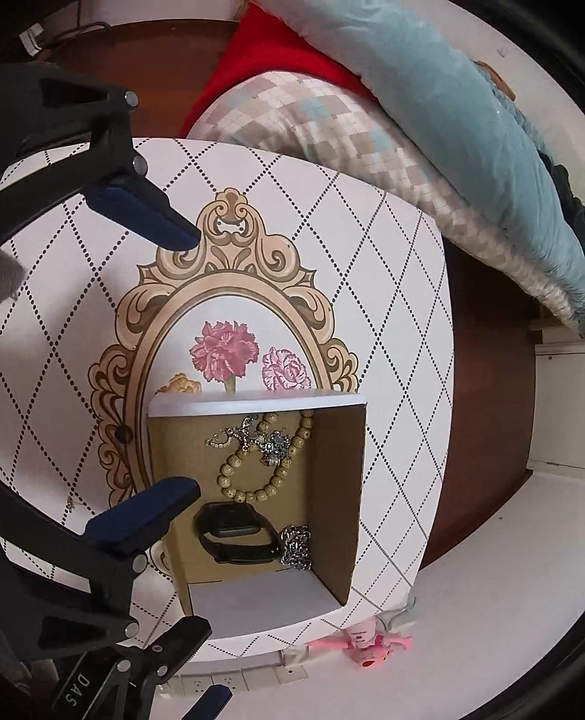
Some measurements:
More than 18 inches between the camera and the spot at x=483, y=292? yes
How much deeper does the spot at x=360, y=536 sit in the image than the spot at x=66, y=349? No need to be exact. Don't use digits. three inches
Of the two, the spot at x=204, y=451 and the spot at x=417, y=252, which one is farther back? the spot at x=417, y=252
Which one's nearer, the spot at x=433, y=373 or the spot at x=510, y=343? the spot at x=433, y=373
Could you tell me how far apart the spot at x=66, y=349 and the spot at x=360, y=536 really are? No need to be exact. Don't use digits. twelve inches
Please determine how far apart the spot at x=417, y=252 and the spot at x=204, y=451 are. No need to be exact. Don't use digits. twelve inches
